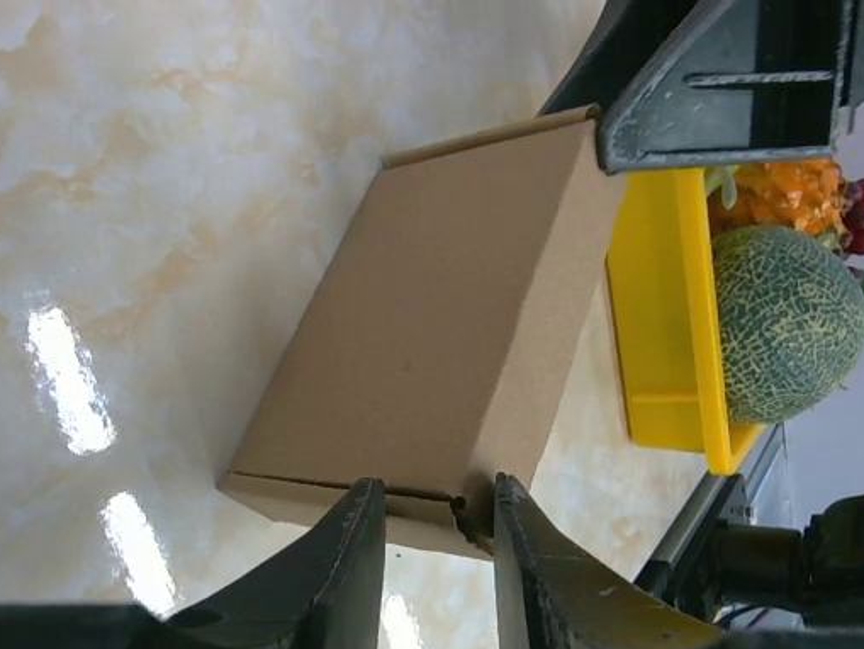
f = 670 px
- If the image were rotated 180 degrees, which side would the yellow tray at pixel column 657, row 255 be on, right or left?
- Left
- To centre the yellow tray at pixel column 657, row 255 by extending the frame, which side should I extend, left or right?
- Right
